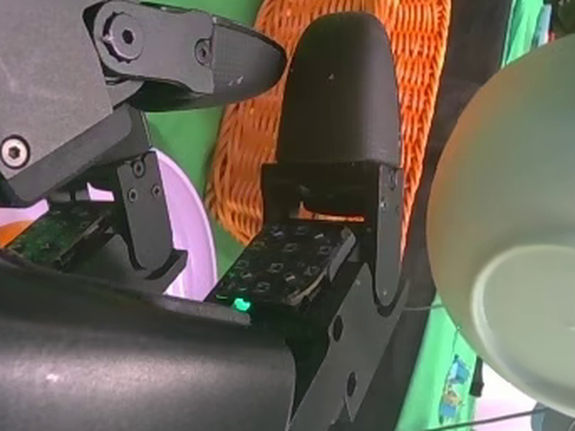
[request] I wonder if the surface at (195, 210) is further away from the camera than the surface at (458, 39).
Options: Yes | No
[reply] No
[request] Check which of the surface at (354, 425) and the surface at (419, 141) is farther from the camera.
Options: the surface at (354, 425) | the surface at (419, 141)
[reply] the surface at (354, 425)
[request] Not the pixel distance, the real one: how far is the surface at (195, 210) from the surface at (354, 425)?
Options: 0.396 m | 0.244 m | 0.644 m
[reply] 0.644 m
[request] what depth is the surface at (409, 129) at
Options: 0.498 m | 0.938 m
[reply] 0.498 m
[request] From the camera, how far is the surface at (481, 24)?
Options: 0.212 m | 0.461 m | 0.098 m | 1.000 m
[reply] 1.000 m
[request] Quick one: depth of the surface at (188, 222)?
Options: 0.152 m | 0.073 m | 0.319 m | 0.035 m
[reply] 0.319 m
